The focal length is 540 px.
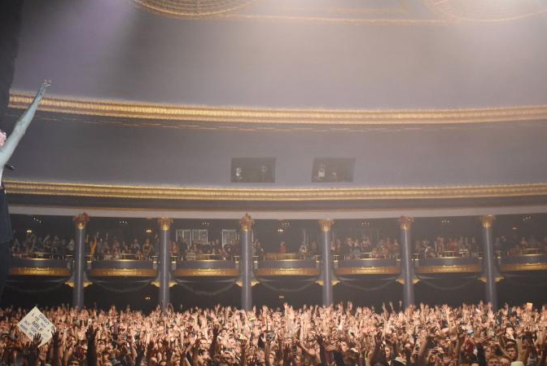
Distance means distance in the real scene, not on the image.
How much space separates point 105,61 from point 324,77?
3337mm

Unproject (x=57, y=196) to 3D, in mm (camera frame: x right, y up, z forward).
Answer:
(-3487, -222, 8439)

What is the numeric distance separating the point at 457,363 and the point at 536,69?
16.4ft

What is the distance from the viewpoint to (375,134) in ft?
32.1

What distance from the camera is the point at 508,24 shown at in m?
7.21

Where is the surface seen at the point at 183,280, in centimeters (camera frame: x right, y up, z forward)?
(-154, -167, 906)

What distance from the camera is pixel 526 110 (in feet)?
30.6

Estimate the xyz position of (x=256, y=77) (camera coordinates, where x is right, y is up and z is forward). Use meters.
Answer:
(-0.27, 1.63, 8.38)

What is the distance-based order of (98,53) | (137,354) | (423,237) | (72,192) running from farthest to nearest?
(423,237) > (72,192) > (98,53) > (137,354)

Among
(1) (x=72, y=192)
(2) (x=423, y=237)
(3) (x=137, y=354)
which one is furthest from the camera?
(2) (x=423, y=237)

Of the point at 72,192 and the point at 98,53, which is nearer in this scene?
the point at 98,53

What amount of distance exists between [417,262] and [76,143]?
6.35 m

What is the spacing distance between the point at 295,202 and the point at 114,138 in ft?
11.1

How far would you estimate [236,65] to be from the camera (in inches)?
315

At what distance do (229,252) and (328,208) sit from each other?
1.98 meters

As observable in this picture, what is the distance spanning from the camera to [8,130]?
8.36 metres

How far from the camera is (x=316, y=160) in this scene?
9982mm

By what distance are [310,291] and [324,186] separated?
76.5 inches

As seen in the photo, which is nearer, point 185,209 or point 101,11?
point 101,11

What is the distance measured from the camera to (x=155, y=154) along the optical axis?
9.42 m

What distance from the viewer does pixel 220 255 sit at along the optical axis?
30.7ft

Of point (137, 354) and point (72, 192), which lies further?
point (72, 192)

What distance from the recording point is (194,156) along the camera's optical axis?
31.5 ft
